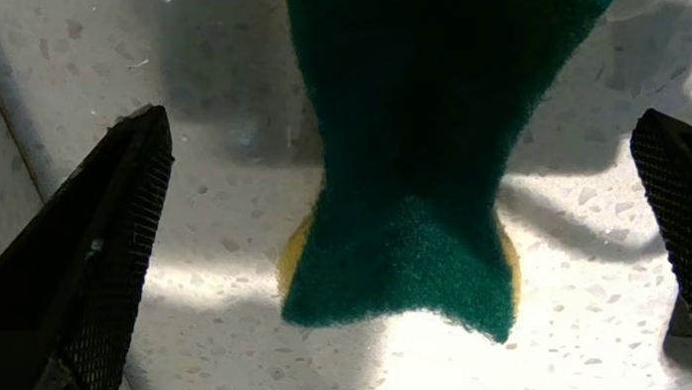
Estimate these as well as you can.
camera range to the surface at (257,238): 15.8 centimetres
camera range to the surface at (42,343): 7.4 centimetres
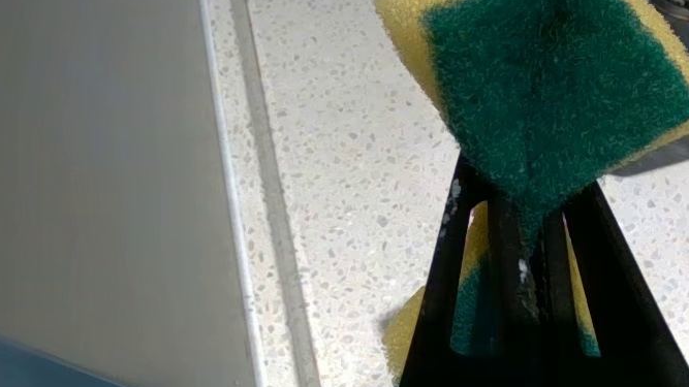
camera range to the surface at (343,66): 35.8 centimetres
camera range to the surface at (292,11): 37.5 centimetres
